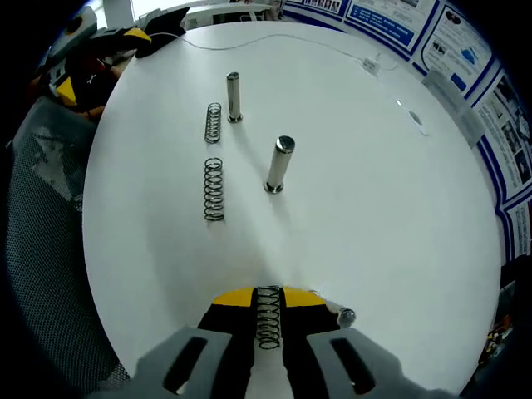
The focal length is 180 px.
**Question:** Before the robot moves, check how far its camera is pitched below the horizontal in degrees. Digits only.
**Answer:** 68

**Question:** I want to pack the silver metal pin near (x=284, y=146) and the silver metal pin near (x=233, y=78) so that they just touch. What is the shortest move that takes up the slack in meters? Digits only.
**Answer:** 0.079

